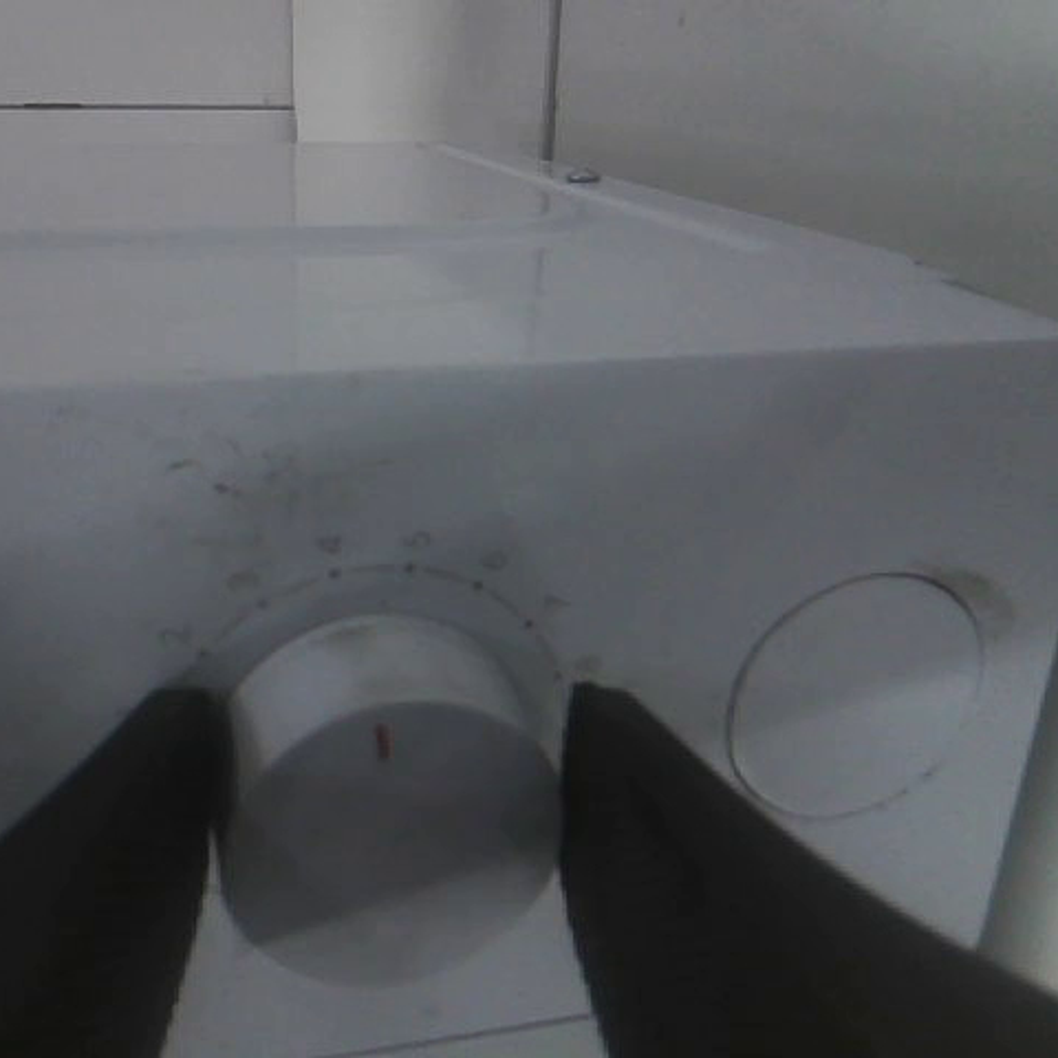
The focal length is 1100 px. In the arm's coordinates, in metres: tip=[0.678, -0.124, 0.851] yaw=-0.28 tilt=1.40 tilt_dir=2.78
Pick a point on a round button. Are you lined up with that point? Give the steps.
Round button: pixel (851, 695)
Spot straight below the gripper: (378, 771)
Offset right in the picture ≈ -0.009 m (as if seen from straight overhead; perspective puts the point's pixel right of the landing spot)
Offset up in the picture ≈ 0.001 m
Picture right, in the arm's axes = (cos(yaw), sin(yaw)) = (cos(-0.28), sin(-0.28)) = (0.961, -0.276)
Picture up, in the arm's axes = (-sin(yaw), cos(yaw)) = (0.276, 0.961)
Move = offset right · picture right + offset up · picture up = -0.009 · (0.961, -0.276) + 0.001 · (0.276, 0.961) = (-0.008, 0.003) m
Goal = tip + move = (0.678, -0.124) + (-0.008, 0.003) = (0.670, -0.121) m
Length of the move = √((-0.008)² + 0.003²) = 0.009 m
Lined up (within 0.02 m)? 0.009 < 0.02, so yes
